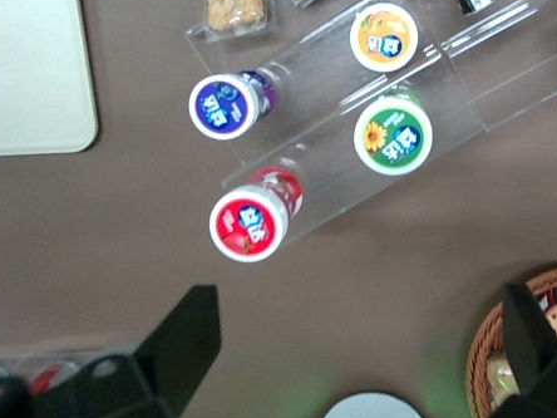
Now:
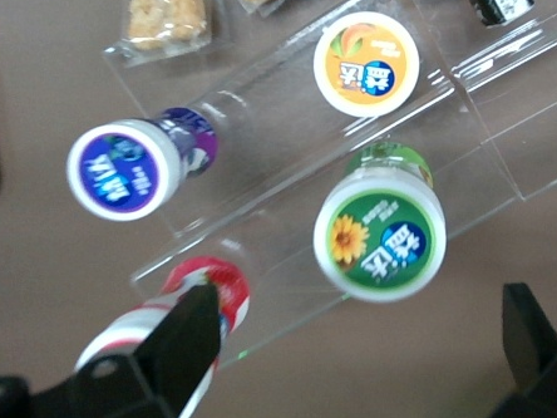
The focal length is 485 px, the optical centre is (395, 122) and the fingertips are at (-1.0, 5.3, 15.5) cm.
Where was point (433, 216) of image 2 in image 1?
[425, 123]
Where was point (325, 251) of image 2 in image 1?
[361, 144]
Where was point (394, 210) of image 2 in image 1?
[402, 119]
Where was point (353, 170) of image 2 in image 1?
[376, 99]
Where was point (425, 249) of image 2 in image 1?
[420, 142]
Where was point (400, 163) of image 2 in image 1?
[405, 98]
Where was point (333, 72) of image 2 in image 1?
[362, 41]
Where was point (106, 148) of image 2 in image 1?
[214, 91]
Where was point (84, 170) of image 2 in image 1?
[199, 105]
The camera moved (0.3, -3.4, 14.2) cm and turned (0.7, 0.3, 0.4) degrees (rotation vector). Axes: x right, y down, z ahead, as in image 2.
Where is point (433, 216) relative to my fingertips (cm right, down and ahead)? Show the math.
In image 1: (425, 123)
Lens distortion: small
With the camera's turn undone = (425, 123) rotated by (-0.7, -0.3, -0.4) degrees = (422, 129)
Shift in y = 129 - 216 = -87 px
Pixels from centre = 129 - 122 = 7 px
Depth = (focal length × move down - pixels from centre × move ahead) / shift = (485 × (-3.4) - 7 × 14.2) / (-87) = (-1649 - 99.4) / (-87) = -1748.4 / (-87) = 20.1 cm
Right of the camera = (x - centre x) × depth / focal length = (433 - 395) × 20.1 / 485 = 1.6 cm
Down from the camera = (y - centre y) × depth / focal length = (216 - 122) × 20.1 / 485 = 3.9 cm
From the fingertips = (right, down, depth) - fingertips = (1.6, 3.9, 20.1) - (-1.0, 5.3, 15.5) = (2.6, -1.4, 4.6) cm
Between the fingers? no
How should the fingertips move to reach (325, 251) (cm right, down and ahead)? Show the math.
In image 1: (361, 144)
Lens distortion: small
With the camera's turn undone = (361, 144) rotated by (-0.7, -0.3, -0.4) degrees = (359, 150)
Shift in y = 150 - 251 = -101 px
Pixels from centre = 150 - 122 = 28 px
Depth = (focal length × move down - pixels from centre × move ahead) / shift = (485 × (-3.4) - 28 × 14.2) / (-101) = (-1649 - 397.6) / (-101) = -2046.6 / (-101) = 20.3 cm
Right of the camera = (x - centre x) × depth / focal length = (325 - 395) × 20.3 / 485 = -2.9 cm
Down from the camera = (y - centre y) × depth / focal length = (251 - 122) × 20.3 / 485 = 5.4 cm
From the fingertips = (right, down, depth) - fingertips = (-2.9, 5.4, 20.3) - (-1.0, 5.3, 15.5) = (-1.9, 0.1, 4.8) cm
Between the fingers? no
